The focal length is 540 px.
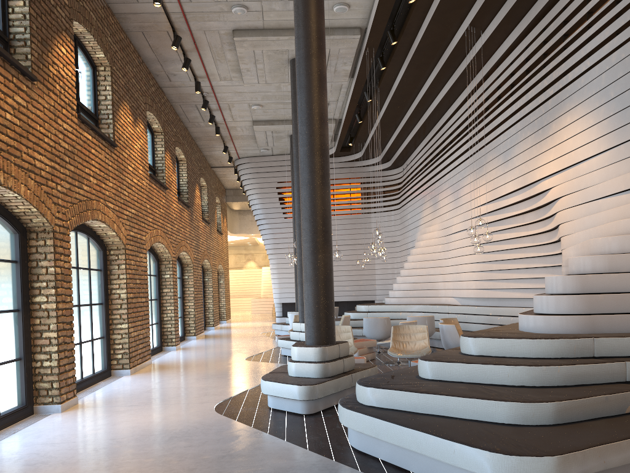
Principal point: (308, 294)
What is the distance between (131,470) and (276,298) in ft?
51.3

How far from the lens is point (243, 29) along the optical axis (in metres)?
9.88

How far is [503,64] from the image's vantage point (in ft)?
30.7

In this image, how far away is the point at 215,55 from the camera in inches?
429

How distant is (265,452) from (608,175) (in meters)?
4.99

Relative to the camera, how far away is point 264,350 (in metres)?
12.6

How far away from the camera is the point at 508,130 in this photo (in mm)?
9034

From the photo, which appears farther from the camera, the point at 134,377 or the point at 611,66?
the point at 134,377

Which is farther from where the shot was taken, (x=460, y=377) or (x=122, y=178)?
(x=122, y=178)

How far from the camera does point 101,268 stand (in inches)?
361

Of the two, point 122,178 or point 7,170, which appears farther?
point 122,178

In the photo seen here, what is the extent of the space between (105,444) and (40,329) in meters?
2.19

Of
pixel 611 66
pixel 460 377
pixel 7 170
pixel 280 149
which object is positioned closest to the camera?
pixel 460 377

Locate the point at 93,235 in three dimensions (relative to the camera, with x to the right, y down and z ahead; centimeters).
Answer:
(-347, -96, 877)

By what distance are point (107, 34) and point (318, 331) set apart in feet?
20.5

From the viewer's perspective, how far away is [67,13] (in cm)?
717

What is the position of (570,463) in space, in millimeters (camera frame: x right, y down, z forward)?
(1551, 998, 3220)

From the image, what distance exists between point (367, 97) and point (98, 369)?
847 centimetres

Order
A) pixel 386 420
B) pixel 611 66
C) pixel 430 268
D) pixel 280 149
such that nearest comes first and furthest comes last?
pixel 386 420 → pixel 611 66 → pixel 430 268 → pixel 280 149

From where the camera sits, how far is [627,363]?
4335mm

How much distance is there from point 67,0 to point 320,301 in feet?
17.3

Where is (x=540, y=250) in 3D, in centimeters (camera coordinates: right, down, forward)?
(387, -74, 906)

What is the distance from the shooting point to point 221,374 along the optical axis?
9155 millimetres
